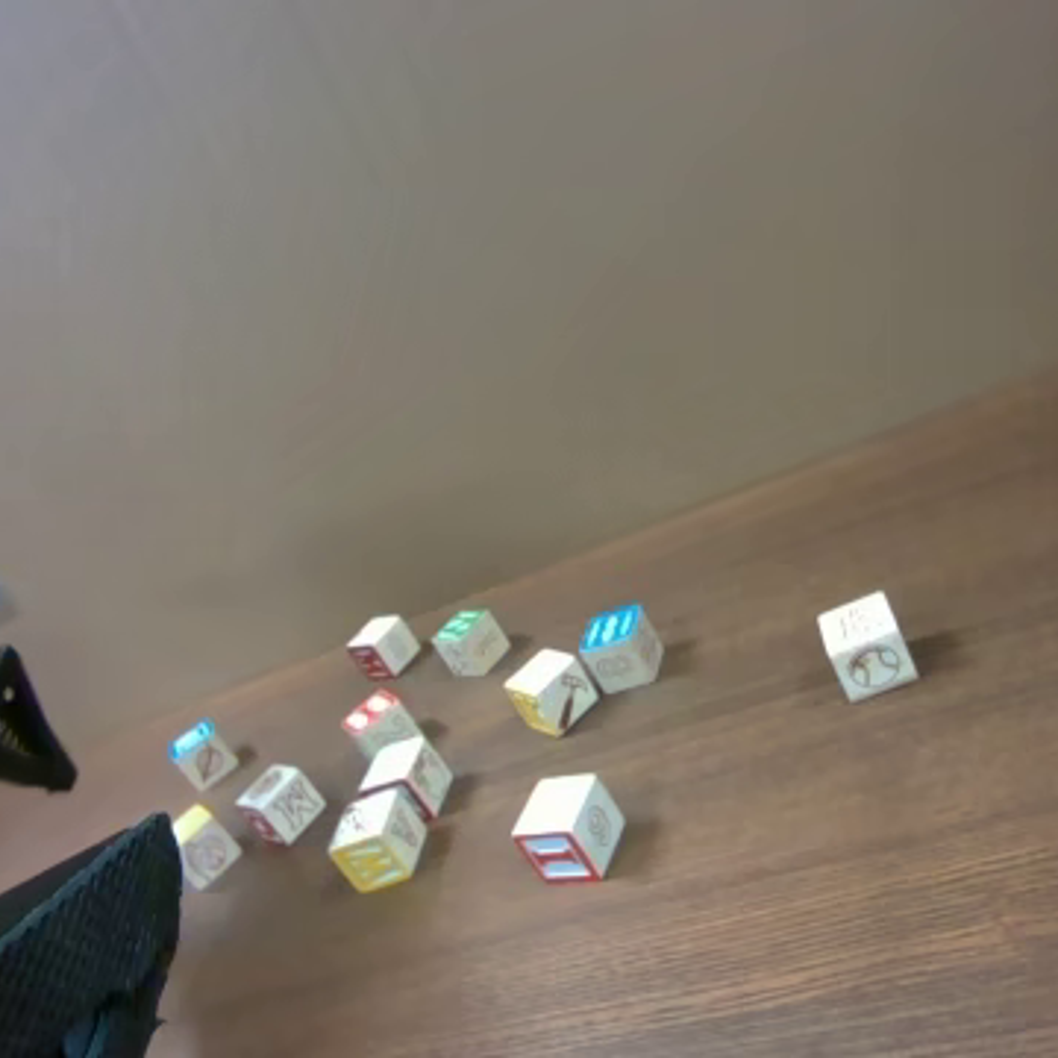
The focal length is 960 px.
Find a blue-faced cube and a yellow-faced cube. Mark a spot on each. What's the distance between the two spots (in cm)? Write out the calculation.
Blue-faced cube: at (621, 648), depth: about 47.4 cm
Yellow-faced cube: at (377, 839), depth: about 42.3 cm
Gap across the image: about 13.3 cm
Depth gap = 47.4 - 42.3 = 5.1 cm
Straight-line distance = sqrt(gap across the image^2 + depth gap^2) = sqrt(13.3^2 + 5.1^2) = 14.2 cm
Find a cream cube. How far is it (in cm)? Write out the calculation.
Location: (568, 833)
Opposite edges: (545, 880), (595, 780)
Span in pixels = sqrt((595 - 545)^2 + (880 - 780)^2) = 112 px
True span: about 4.5 cm
Depth = focal length * true span / span in pixels = 960 * 4.5 / 112 = 38.6 cm
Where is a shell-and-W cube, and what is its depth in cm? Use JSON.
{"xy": [468, 642], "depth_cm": 56.9}
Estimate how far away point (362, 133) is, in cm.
56.4
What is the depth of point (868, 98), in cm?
52.7
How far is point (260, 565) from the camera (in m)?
0.71
